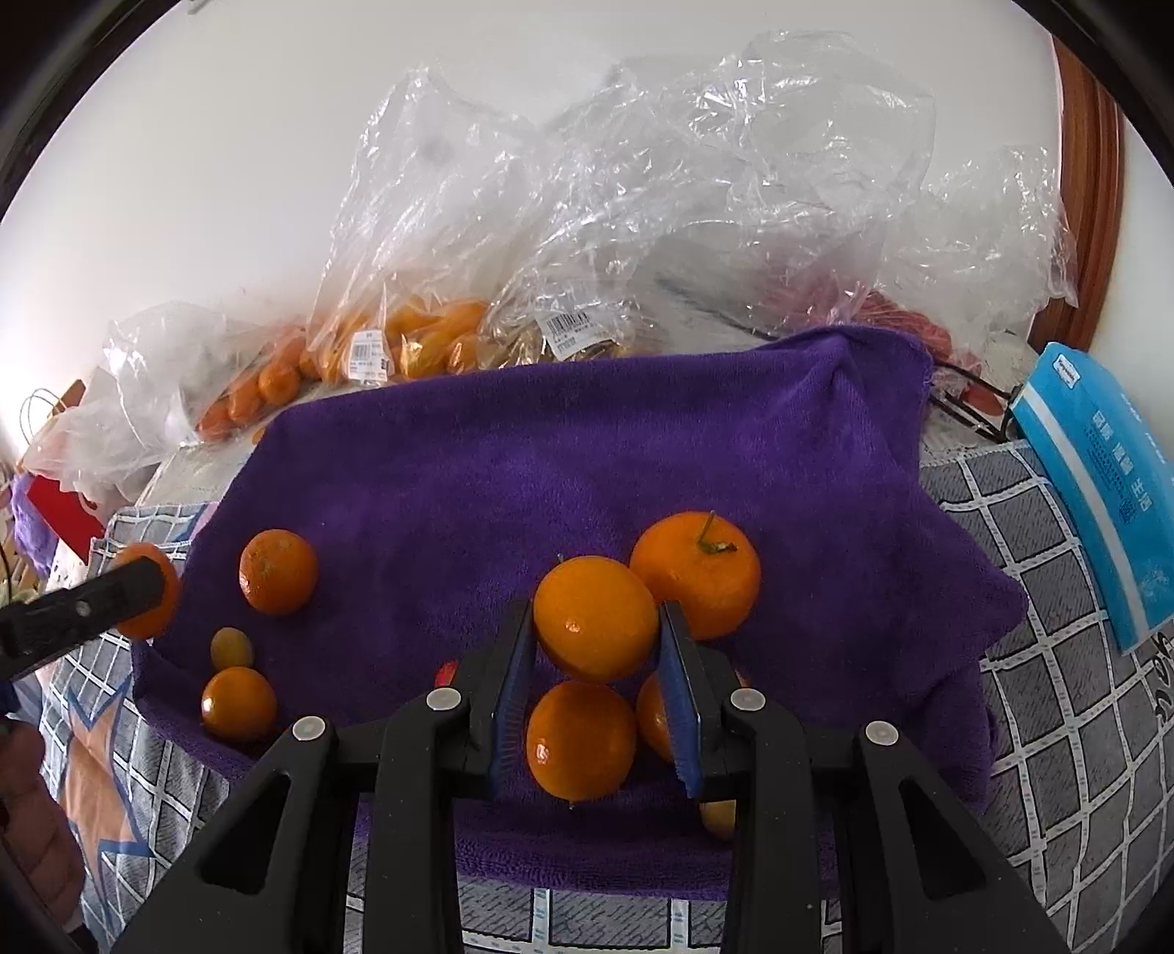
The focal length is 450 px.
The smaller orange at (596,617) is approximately 0.030 m in width.
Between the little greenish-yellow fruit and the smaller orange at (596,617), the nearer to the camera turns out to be the smaller orange.
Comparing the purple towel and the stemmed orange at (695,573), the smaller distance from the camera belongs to the stemmed orange.
